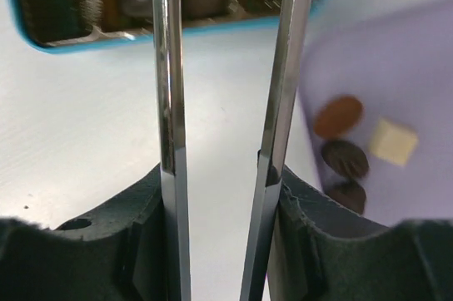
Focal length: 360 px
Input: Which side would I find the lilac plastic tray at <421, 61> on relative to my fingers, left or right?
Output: Right
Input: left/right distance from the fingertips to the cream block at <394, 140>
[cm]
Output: Right 11.7 cm
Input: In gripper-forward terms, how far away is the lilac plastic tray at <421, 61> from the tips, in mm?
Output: About 101 mm
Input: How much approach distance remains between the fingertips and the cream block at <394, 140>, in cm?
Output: About 6.0 cm
